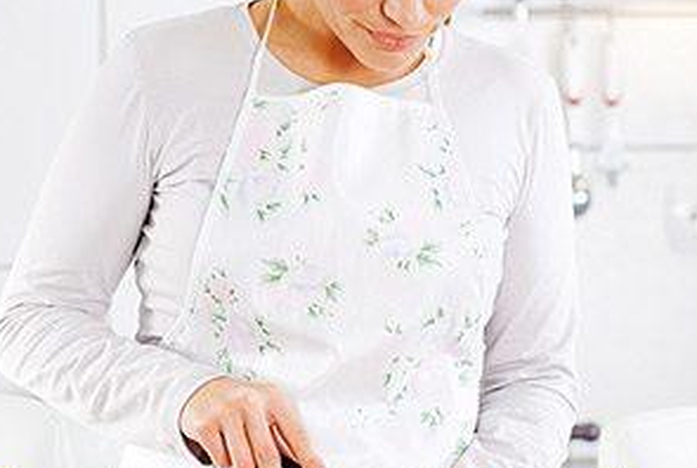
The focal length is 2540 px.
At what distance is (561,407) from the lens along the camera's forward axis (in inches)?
90.4

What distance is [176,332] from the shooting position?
226 cm

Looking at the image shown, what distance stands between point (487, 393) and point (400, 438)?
0.43ft

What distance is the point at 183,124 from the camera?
7.40 feet

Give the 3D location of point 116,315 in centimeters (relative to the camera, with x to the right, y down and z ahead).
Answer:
(-32, 11, 346)

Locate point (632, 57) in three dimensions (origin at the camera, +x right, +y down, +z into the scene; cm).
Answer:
(40, -25, 357)

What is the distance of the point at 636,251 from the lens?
3.57 meters

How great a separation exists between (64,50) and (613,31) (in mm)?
764

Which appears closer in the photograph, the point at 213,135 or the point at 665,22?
the point at 213,135

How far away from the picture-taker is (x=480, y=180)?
2276 millimetres

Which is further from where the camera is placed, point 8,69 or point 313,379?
point 8,69

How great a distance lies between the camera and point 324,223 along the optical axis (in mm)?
2254

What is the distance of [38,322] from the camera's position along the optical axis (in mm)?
2212

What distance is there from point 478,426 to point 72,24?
53.1 inches

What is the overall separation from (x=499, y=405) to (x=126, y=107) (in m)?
0.44

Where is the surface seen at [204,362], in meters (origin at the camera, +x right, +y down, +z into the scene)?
(-0.13, 0.11, 2.26)

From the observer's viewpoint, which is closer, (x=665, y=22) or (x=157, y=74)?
(x=157, y=74)

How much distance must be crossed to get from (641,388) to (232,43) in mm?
1439

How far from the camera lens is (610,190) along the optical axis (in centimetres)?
356

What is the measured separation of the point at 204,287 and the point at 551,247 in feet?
1.06

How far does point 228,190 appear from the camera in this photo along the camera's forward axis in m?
2.25
